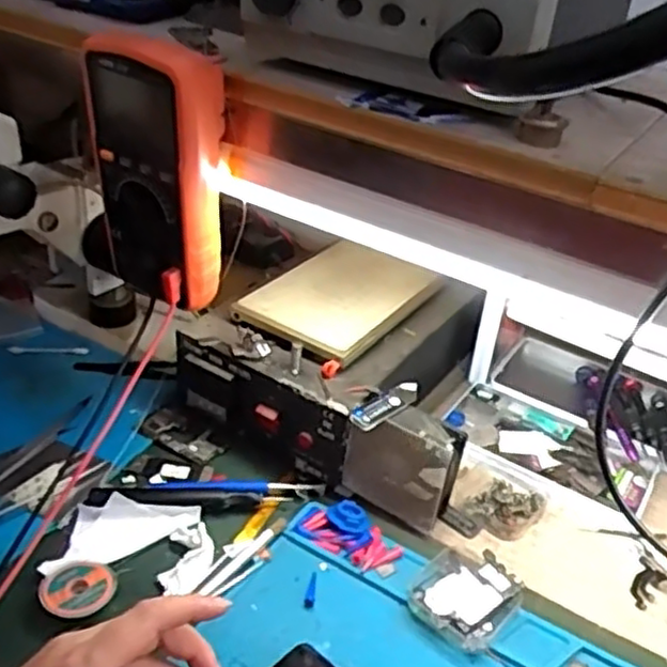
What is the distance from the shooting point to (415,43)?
427 mm

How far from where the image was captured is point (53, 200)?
0.584 metres

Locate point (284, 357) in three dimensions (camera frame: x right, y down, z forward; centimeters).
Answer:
(-3.8, 1.9, 58.8)

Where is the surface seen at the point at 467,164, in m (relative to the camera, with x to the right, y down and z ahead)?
(0.074, -0.094, 0.411)

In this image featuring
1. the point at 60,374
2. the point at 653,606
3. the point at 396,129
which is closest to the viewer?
the point at 396,129

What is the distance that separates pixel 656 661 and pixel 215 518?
315mm

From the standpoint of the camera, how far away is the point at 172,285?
0.523m

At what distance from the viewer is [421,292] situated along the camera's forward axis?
2.181ft

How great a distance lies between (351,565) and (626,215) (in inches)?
11.79

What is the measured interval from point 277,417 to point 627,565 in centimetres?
28.5

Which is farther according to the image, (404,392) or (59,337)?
(59,337)

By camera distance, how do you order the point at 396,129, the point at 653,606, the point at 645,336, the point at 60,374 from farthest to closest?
the point at 60,374, the point at 645,336, the point at 653,606, the point at 396,129

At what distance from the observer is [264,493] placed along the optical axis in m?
0.574

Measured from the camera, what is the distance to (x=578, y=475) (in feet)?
2.070

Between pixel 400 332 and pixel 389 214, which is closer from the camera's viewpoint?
pixel 389 214

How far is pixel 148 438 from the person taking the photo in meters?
0.621

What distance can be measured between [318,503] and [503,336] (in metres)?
0.285

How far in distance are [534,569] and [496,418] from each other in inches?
6.84

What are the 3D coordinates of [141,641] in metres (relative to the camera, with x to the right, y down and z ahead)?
(-0.098, 0.157, 0.383)

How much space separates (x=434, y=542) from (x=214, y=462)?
0.188m

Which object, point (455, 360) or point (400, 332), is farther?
point (455, 360)

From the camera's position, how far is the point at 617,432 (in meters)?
0.665

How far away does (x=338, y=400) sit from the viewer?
55.8cm
